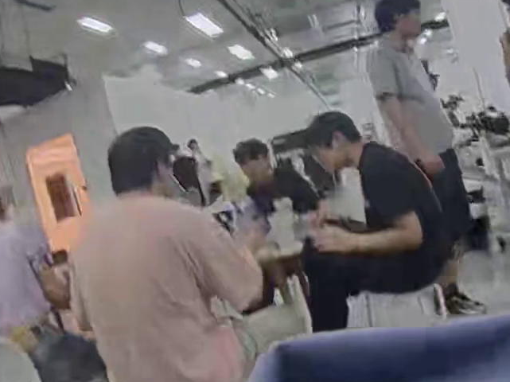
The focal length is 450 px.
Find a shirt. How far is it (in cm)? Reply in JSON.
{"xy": [149, 261], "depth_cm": 122.8}
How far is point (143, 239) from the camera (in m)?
1.245
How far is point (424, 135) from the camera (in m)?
2.020
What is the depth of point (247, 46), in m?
7.846
